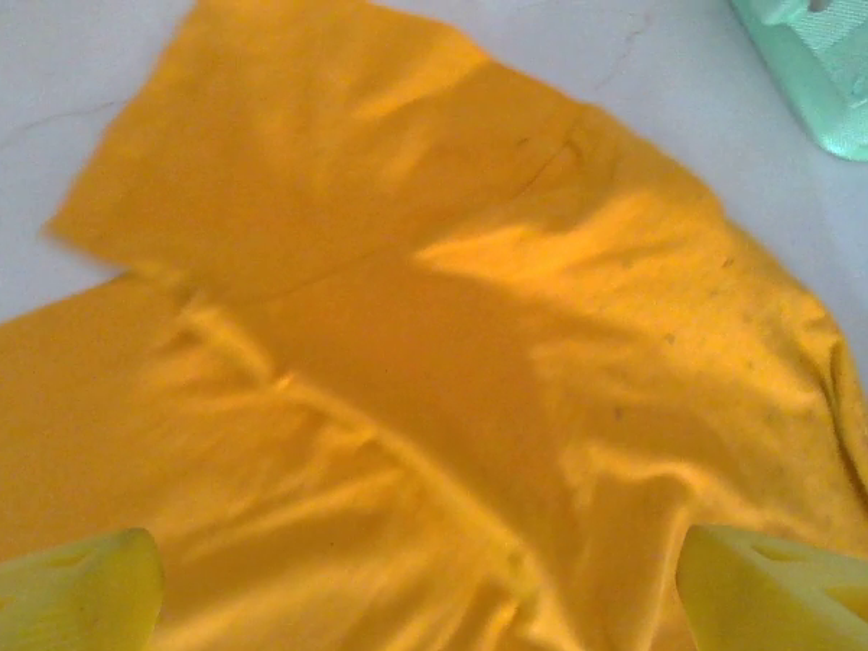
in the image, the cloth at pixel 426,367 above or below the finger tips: above
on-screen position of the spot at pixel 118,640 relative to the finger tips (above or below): below
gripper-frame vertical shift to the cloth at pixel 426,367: 0.04 m down
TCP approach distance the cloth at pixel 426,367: 0.14 m
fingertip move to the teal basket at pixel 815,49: 0.19 m right, 0.08 m up, 0.24 m forward
